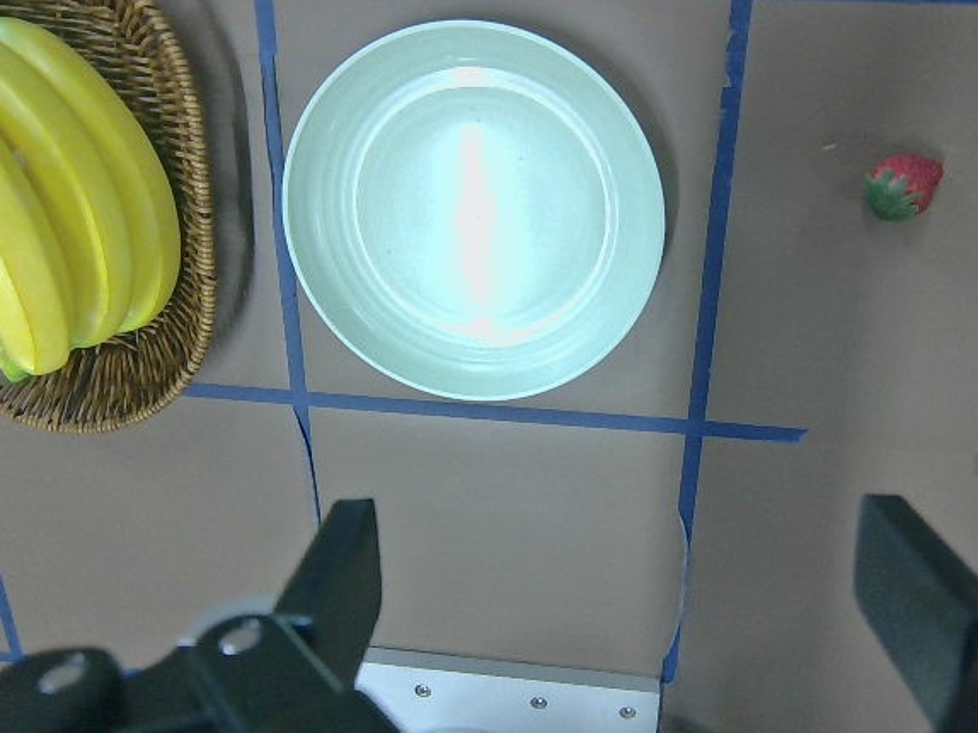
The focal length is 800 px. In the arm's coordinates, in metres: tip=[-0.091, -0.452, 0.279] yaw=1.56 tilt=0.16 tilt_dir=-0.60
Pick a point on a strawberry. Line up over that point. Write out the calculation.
Strawberry: at (903, 183)
Going straight down, the gripper lands at: (638, 224)
Offset right in the image ≈ 0.124 m
Offset up in the image ≈ 0.022 m
Image right, in the arm's axes = (cos(yaw), sin(yaw)) = (cos(1.56), sin(1.56)) = (0.011, 1.000)
Image up, in the arm's axes = (-sin(yaw), cos(yaw)) = (-1.000, 0.011)
Move = offset right × image right + offset up × image up = 0.124 × (0.011, 1.000) + 0.022 × (-1.000, 0.011) = (-0.021, 0.124) m
Target = tip + move = (-0.091, -0.452) + (-0.021, 0.124) = (-0.112, -0.328) m
Distance to move = √((-0.021)² + 0.124²) = 0.126 m
Lined up before moving (within 0.02 m)? 0.126 ≥ 0.02, so no
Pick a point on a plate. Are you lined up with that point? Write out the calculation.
Plate: at (474, 188)
Going straight down, the gripper lands at: (638, 224)
Offset right in the image ≈ -0.086 m
Offset up in the image ≈ 0.016 m
Image right, in the arm's axes = (cos(yaw), sin(yaw)) = (cos(1.56), sin(1.56)) = (0.011, 1.000)
Image up, in the arm's axes = (-sin(yaw), cos(yaw)) = (-1.000, 0.011)
Move = offset right × image right + offset up × image up = -0.086 × (0.011, 1.000) + 0.016 × (-1.000, 0.011) = (-0.017, -0.086) m
Target = tip + move = (-0.091, -0.452) + (-0.017, -0.086) = (-0.108, -0.538) m
Distance to move = √((-0.017)² + (-0.086)²) = 0.088 m
Lined up (within 0.02 m)? 0.088 ≥ 0.02, so no
